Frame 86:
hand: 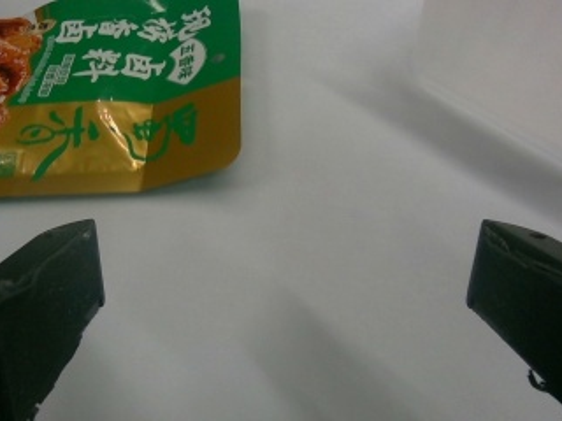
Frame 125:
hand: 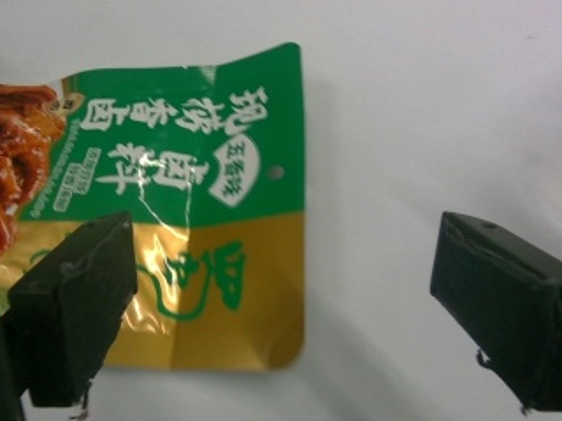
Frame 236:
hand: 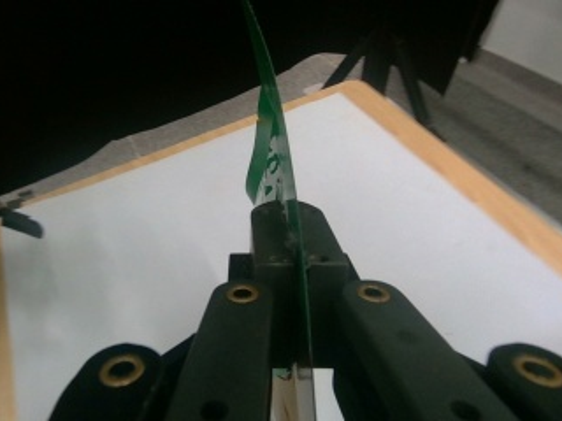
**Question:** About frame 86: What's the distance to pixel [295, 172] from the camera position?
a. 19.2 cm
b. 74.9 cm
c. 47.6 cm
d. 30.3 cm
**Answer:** a

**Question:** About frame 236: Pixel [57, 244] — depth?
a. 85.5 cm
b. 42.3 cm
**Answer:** b

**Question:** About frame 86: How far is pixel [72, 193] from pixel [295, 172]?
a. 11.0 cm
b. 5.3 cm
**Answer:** a

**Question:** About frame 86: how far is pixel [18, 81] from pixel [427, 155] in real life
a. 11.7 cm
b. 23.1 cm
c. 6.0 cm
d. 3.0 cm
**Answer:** b

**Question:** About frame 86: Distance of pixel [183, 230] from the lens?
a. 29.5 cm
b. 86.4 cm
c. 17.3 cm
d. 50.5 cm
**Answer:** c

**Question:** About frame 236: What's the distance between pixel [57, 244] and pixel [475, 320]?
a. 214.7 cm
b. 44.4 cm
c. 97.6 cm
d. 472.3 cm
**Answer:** b

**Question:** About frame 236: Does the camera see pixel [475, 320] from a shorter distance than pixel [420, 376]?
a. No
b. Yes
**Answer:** a

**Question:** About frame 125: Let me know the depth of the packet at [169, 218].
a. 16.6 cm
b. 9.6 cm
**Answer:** a

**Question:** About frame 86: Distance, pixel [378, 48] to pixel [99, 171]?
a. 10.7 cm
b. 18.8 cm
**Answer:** b

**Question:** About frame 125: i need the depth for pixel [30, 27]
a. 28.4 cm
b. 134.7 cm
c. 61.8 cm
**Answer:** a

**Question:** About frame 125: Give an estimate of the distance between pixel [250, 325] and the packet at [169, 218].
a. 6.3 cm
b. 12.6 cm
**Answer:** a

